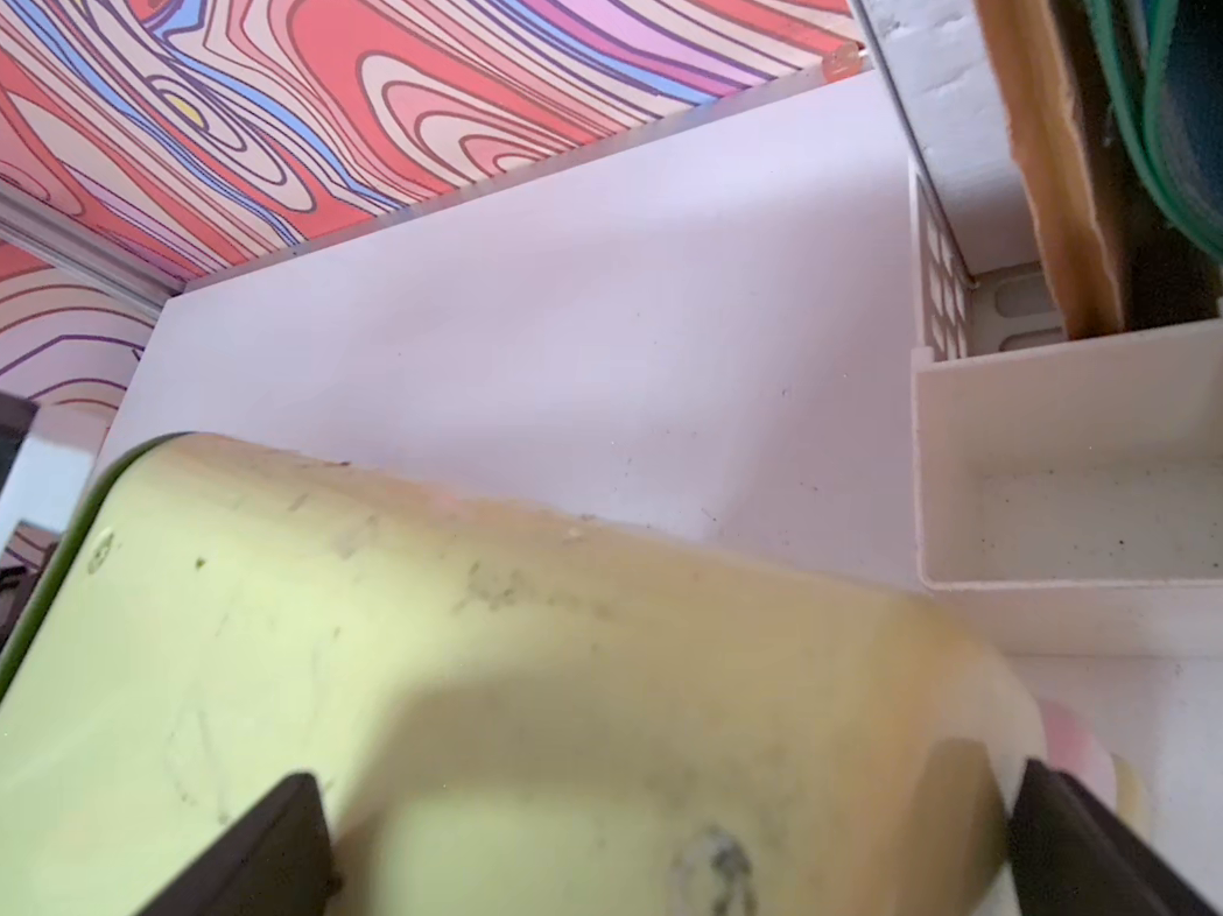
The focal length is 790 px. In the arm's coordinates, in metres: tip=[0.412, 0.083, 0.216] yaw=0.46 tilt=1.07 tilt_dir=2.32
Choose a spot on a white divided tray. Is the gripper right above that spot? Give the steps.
White divided tray: pixel (1113, 526)
Where the gripper would land: (689, 820)
Gap right in the picture ≈ 0.058 m
Gap up in the picture ≈ 0.093 m
Picture right, in the arm's axes = (cos(yaw), sin(yaw)) = (cos(0.46), sin(0.46)) = (0.896, 0.444)
Picture up, in the arm's axes = (-sin(yaw), cos(yaw)) = (-0.444, 0.896)
Move = gap right × picture right + gap up × picture up = 0.058 × (0.896, 0.444) + 0.093 × (-0.444, 0.896) = (0.011, 0.109) m
Goal = tip + move = (0.412, 0.083) + (0.011, 0.109) = (0.423, 0.192) m
Length of the move = √(0.011² + 0.109²) = 0.110 m
Lined up (within 0.02 m)? 0.110 ≥ 0.02, so no
